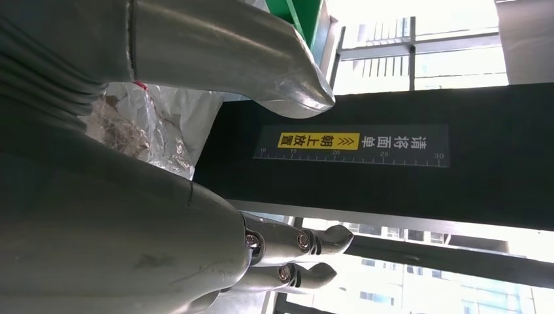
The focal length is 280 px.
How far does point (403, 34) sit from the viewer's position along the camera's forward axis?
10.052 ft

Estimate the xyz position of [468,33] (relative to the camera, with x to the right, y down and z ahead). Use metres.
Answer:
(2.104, -1.404, 3.070)

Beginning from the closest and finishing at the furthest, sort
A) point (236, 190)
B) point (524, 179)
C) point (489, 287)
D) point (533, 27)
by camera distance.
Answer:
point (524, 179) → point (236, 190) → point (489, 287) → point (533, 27)

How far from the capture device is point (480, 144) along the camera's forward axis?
0.842 feet

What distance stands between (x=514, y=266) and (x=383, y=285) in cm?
87.2

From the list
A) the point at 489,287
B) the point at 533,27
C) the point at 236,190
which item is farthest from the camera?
the point at 533,27

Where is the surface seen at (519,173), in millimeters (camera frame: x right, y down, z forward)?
(204, 10, 234)

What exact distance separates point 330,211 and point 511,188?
0.497 feet

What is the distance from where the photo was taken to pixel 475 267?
1971 mm

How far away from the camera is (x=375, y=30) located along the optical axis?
3.19m

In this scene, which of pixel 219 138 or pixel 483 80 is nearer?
pixel 219 138

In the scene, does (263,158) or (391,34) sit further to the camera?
(391,34)

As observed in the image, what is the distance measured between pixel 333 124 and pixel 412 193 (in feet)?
0.38

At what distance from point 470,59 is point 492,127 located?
3527mm

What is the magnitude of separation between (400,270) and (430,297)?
25.3 cm

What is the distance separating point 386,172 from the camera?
0.27 metres

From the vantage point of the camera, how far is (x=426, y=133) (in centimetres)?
28.0

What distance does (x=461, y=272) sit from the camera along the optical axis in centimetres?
199.9

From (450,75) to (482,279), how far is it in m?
2.09

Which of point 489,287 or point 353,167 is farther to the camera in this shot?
point 489,287

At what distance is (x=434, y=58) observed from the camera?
317.4cm

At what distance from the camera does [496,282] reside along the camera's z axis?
1924 millimetres

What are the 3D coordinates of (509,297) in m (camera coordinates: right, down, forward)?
(1.554, 0.919, 1.867)
